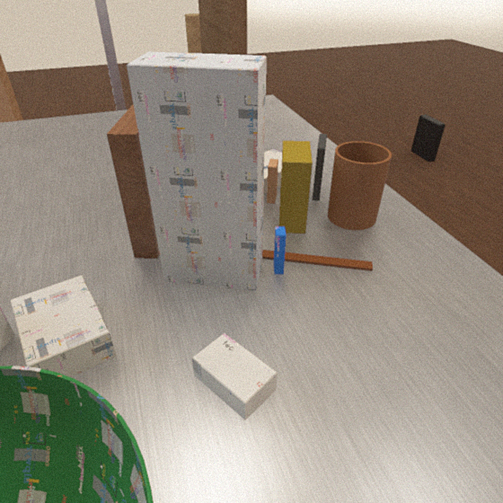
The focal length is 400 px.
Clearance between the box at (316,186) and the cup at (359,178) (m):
0.022
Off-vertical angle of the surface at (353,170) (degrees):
0
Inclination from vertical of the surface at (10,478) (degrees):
39
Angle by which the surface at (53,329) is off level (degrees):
0
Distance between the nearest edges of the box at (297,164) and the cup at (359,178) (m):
0.029
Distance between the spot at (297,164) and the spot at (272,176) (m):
0.089
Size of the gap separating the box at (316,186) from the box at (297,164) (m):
0.025
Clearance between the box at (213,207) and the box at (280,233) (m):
0.012
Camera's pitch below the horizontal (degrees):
37
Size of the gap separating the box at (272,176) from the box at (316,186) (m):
0.049
